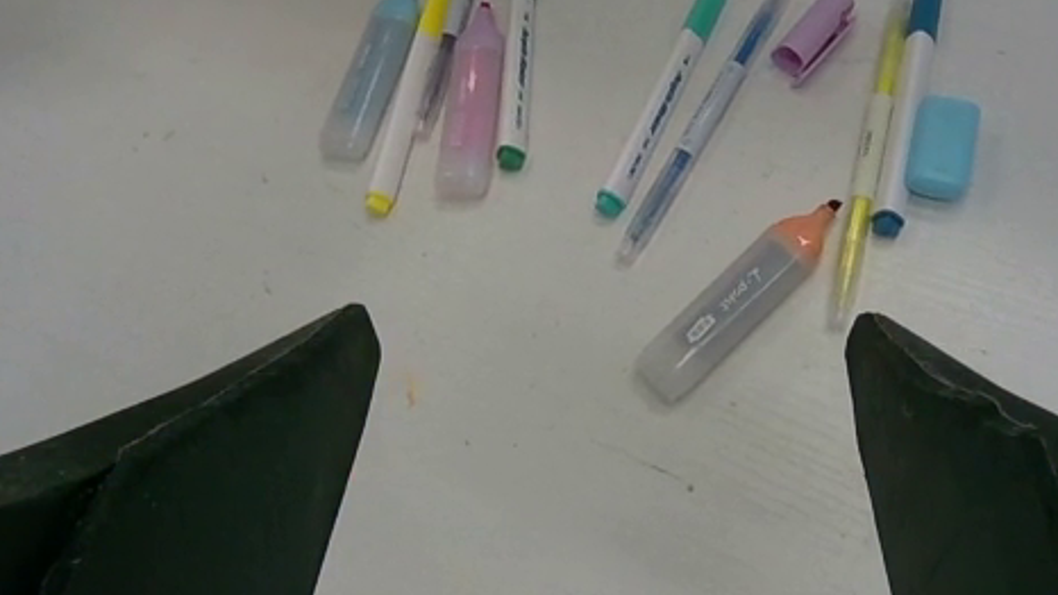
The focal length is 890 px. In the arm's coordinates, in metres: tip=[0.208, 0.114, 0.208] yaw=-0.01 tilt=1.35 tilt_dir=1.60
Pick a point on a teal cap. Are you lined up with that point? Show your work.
Teal cap: at (709, 3)
Spot straight below the gripper: (733, 511)
Offset right in the picture ≈ -0.001 m
Offset up in the picture ≈ 0.223 m
Picture right, in the arm's axes = (cos(yaw), sin(yaw)) = (cos(-0.01), sin(-0.01)) = (1.000, -0.010)
Picture up, in the arm's axes = (-sin(yaw), cos(yaw)) = (0.010, 1.000)
Move = offset right × picture right + offset up × picture up = -0.001 × (1.000, -0.010) + 0.223 × (0.010, 1.000) = (0.001, 0.223) m
Target = tip + move = (0.208, 0.114) + (0.001, 0.223) = (0.209, 0.337) m
Distance to move = √(0.001² + 0.223²) = 0.223 m
Lined up (within 0.02 m)? 0.223 ≥ 0.02, so no
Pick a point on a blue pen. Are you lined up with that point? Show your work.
Blue pen: at (709, 114)
Spot straight below the gripper: (733, 511)
Offset right in the picture ≈ -0.003 m
Offset up in the picture ≈ 0.164 m
Picture right, in the arm's axes = (cos(yaw), sin(yaw)) = (cos(-0.01), sin(-0.01)) = (1.000, -0.010)
Picture up, in the arm's axes = (-sin(yaw), cos(yaw)) = (0.010, 1.000)
Move = offset right × picture right + offset up × picture up = -0.003 × (1.000, -0.010) + 0.164 × (0.010, 1.000) = (-0.001, 0.164) m
Target = tip + move = (0.208, 0.114) + (-0.001, 0.164) = (0.207, 0.278) m
Distance to move = √((-0.001)² + 0.164²) = 0.164 m
Lined up (within 0.02 m)? 0.164 ≥ 0.02, so no
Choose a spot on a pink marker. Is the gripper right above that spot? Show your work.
Pink marker: at (468, 139)
Spot straight below the gripper: (733, 511)
Offset right in the picture ≈ -0.110 m
Offset up in the picture ≈ 0.160 m
Picture right, in the arm's axes = (cos(yaw), sin(yaw)) = (cos(-0.01), sin(-0.01)) = (1.000, -0.010)
Picture up, in the arm's axes = (-sin(yaw), cos(yaw)) = (0.010, 1.000)
Move = offset right × picture right + offset up × picture up = -0.110 × (1.000, -0.010) + 0.160 × (0.010, 1.000) = (-0.108, 0.161) m
Target = tip + move = (0.208, 0.114) + (-0.108, 0.161) = (0.100, 0.275) m
Distance to move = √((-0.108)² + 0.161²) = 0.194 m
Lined up (within 0.02 m)? 0.194 ≥ 0.02, so no
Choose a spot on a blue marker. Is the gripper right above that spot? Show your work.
Blue marker: at (911, 82)
Spot straight below the gripper: (733, 511)
Offset right in the picture ≈ 0.082 m
Offset up in the picture ≈ 0.168 m
Picture right, in the arm's axes = (cos(yaw), sin(yaw)) = (cos(-0.01), sin(-0.01)) = (1.000, -0.010)
Picture up, in the arm's axes = (-sin(yaw), cos(yaw)) = (0.010, 1.000)
Move = offset right × picture right + offset up × picture up = 0.082 × (1.000, -0.010) + 0.168 × (0.010, 1.000) = (0.084, 0.167) m
Target = tip + move = (0.208, 0.114) + (0.084, 0.167) = (0.292, 0.281) m
Distance to move = √(0.084² + 0.167²) = 0.187 m
Lined up (within 0.02 m)? 0.187 ≥ 0.02, so no
